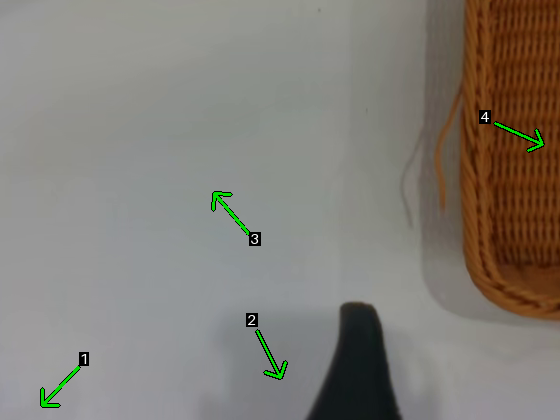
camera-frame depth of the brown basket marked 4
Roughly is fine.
44 cm
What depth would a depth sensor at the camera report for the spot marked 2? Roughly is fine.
43 cm
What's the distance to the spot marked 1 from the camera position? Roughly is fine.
44 cm
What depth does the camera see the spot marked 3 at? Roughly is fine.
46 cm
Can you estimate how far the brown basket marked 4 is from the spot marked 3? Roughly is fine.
25 cm
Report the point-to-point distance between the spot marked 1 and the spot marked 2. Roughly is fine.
17 cm
